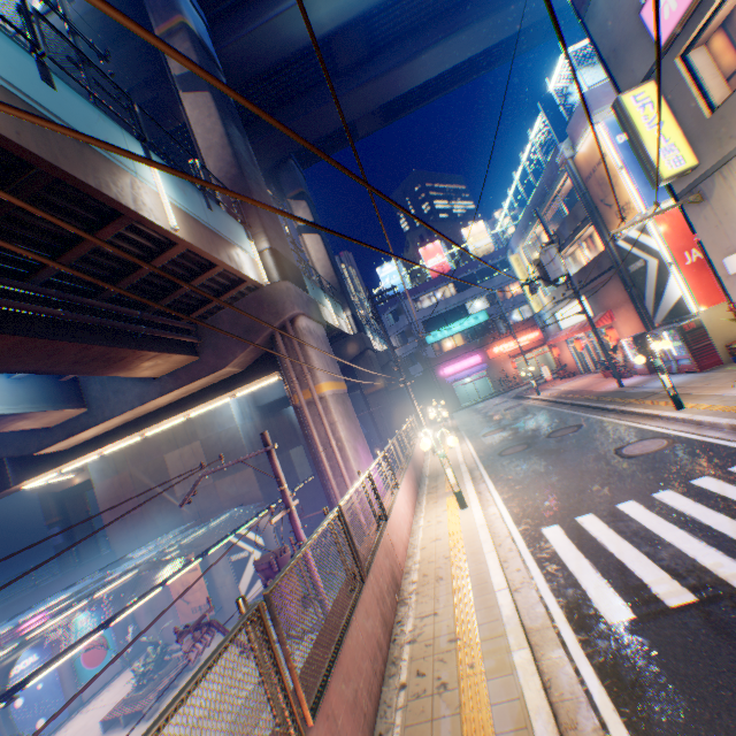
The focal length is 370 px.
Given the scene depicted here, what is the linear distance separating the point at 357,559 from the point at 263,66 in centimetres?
2652

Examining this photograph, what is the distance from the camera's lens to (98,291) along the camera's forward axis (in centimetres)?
1024

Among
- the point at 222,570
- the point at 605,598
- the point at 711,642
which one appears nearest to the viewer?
the point at 711,642

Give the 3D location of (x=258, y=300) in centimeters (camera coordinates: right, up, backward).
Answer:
(-414, 254, -1388)

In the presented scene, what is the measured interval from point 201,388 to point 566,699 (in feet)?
49.4

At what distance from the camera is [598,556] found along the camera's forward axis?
20.2 feet

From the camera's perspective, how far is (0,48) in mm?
6141

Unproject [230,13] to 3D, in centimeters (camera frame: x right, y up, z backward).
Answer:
(-732, 1890, -1961)

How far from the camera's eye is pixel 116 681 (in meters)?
22.5

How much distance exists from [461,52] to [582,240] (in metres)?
16.0

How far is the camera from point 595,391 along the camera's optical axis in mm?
19656

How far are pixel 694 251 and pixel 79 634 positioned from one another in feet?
123

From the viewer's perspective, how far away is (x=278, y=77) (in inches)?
950

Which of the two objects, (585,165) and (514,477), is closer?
(514,477)

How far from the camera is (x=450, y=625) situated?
557 centimetres

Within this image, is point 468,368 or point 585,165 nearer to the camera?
point 585,165

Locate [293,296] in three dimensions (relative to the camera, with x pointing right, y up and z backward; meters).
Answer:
(-2.84, 2.75, -14.09)

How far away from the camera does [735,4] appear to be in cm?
752

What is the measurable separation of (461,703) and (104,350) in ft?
37.6

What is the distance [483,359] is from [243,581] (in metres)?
33.3

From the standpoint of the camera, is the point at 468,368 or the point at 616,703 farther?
the point at 468,368

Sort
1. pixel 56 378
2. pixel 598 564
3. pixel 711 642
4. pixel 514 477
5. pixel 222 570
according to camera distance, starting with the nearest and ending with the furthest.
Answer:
pixel 711 642 < pixel 598 564 < pixel 514 477 < pixel 56 378 < pixel 222 570

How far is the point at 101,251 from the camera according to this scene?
9180 millimetres
